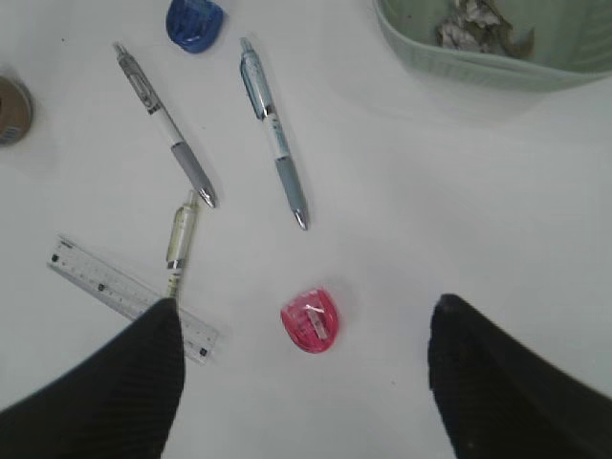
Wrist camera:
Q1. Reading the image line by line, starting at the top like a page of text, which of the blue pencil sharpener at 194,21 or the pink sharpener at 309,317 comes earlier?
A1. The blue pencil sharpener.

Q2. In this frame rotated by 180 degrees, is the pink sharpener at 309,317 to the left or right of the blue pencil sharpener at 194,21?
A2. Left.

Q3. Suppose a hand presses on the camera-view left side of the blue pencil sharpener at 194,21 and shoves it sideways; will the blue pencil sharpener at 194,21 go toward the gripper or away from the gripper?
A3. Toward the gripper.

